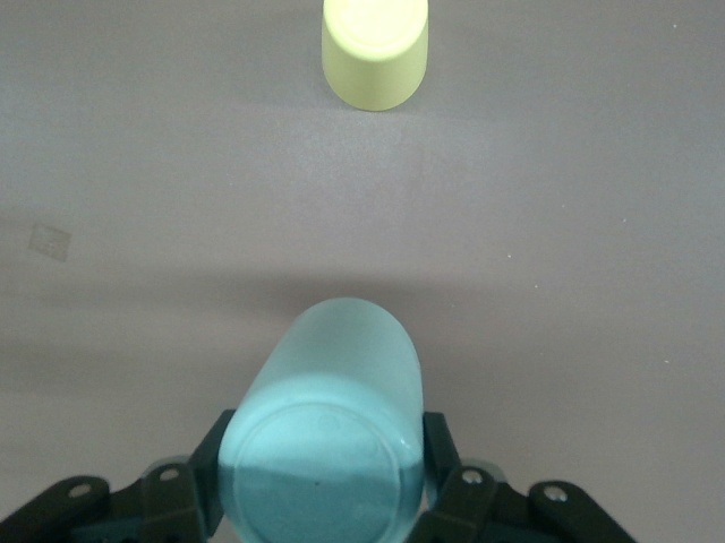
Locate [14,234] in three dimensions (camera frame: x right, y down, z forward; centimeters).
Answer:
(-27.1, -3.0, 33.5)

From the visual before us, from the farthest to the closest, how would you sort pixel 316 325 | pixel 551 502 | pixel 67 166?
pixel 67 166, pixel 316 325, pixel 551 502

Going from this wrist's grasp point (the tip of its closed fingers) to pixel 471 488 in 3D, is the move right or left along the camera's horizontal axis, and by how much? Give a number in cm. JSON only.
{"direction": "right", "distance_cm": 3.7}

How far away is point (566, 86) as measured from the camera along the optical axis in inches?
12.49

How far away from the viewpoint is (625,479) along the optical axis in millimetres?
357

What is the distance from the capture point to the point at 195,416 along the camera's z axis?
1.159 ft

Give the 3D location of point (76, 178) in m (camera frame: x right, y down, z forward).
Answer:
(-0.219, -0.072, 0.329)

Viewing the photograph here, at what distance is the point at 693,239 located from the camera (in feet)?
1.085

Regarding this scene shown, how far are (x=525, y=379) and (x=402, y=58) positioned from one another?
25.2cm

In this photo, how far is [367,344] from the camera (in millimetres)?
152

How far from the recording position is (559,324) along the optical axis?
0.341 m

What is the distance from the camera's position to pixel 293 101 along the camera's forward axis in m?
0.321

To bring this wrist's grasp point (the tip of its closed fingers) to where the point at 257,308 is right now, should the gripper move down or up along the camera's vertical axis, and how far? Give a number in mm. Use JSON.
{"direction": "up", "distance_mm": 32}

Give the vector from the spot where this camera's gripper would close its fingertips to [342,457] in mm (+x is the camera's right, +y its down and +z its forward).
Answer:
(5, -10, -47)

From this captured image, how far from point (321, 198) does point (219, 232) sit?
0.082m

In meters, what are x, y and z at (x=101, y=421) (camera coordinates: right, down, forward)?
(-0.215, 0.121, 0.354)

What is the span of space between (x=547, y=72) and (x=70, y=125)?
0.354 m

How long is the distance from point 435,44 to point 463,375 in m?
0.250

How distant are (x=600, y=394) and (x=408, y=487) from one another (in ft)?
0.960

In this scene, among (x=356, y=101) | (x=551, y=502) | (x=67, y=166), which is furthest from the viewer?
(x=67, y=166)

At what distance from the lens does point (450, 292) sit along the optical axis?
338mm

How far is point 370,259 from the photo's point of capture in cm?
33.5

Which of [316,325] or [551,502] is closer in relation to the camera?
[551,502]

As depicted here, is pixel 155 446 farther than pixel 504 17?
Yes

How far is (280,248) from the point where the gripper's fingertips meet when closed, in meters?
0.196

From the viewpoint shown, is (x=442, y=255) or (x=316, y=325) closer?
(x=316, y=325)

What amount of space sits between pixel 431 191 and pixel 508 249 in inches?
2.89
